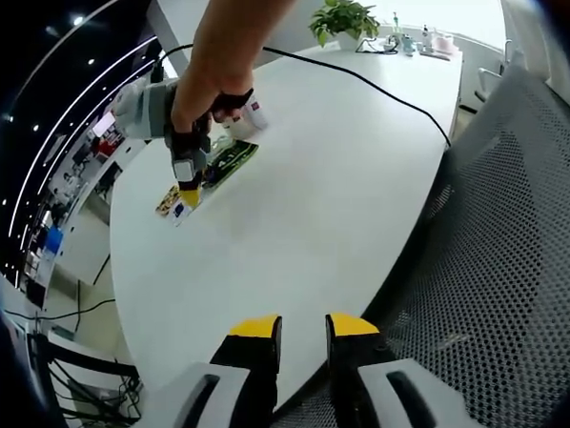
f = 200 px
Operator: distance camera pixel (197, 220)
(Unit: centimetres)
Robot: roughly 28.1 centimetres
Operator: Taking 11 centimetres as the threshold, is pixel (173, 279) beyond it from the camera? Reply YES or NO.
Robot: YES
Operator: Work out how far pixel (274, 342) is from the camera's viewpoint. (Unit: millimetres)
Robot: roughly 78 millimetres
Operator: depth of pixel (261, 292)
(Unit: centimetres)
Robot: roughly 18.3 centimetres
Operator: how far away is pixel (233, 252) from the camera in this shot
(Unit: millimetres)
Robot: roughly 224 millimetres
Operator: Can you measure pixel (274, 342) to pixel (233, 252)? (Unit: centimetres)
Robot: roughly 15.6 centimetres
